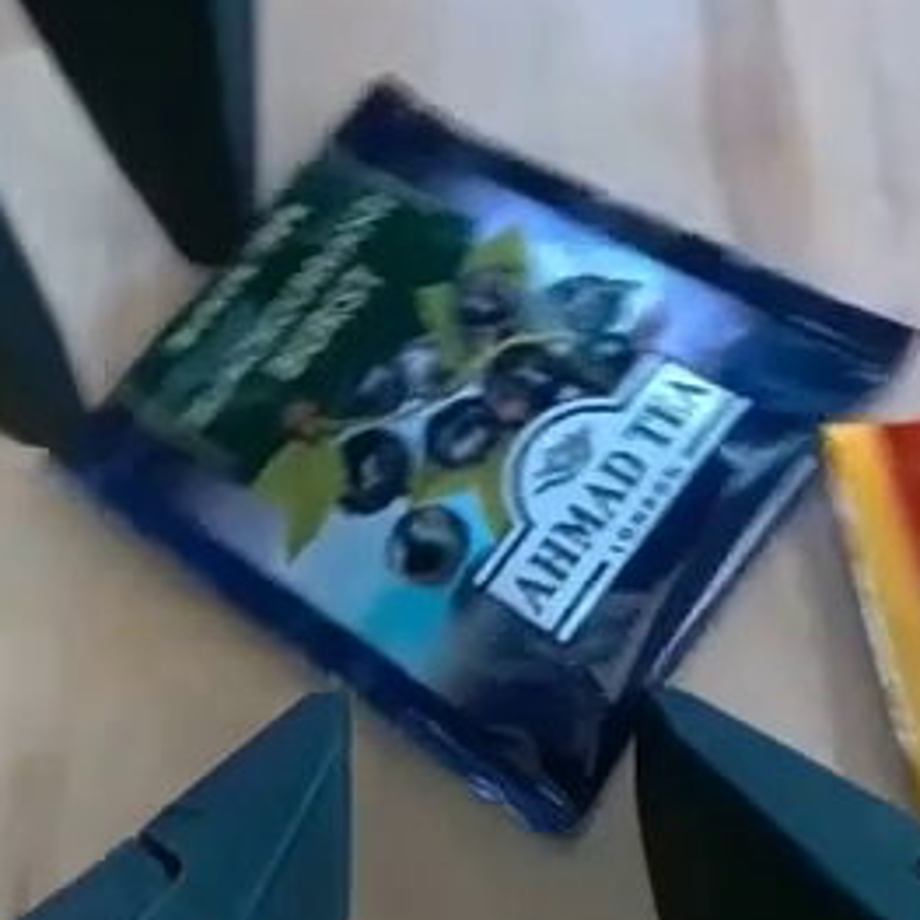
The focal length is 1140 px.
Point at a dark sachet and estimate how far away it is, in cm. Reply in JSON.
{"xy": [460, 432], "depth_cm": 11.1}
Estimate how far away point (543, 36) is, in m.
0.13
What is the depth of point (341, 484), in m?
0.11
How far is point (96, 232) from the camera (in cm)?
13.6
